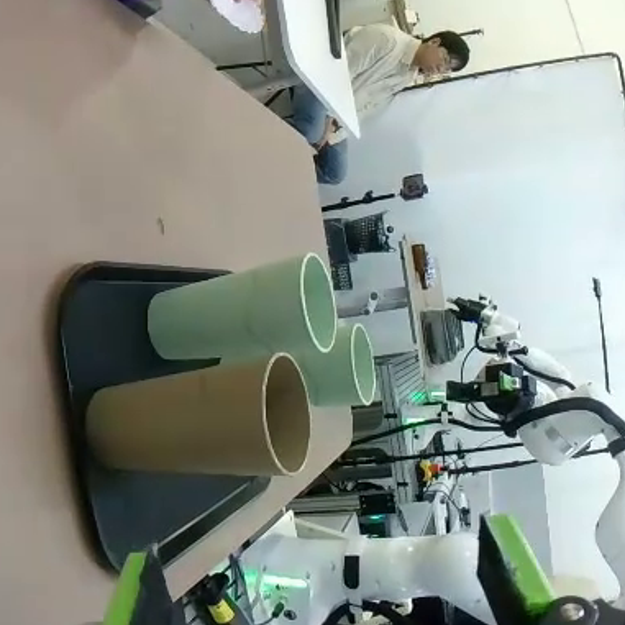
The distance from the camera to the tray @ column 133, row 510 is 45.8 cm.
The depth of the tan-brown cup @ column 235, row 420 is 36.9 cm.
The real-world length of the tan-brown cup @ column 235, row 420 comes to approximately 16.7 cm.
The width across the tan-brown cup @ column 235, row 420 works out to 7.0 cm.
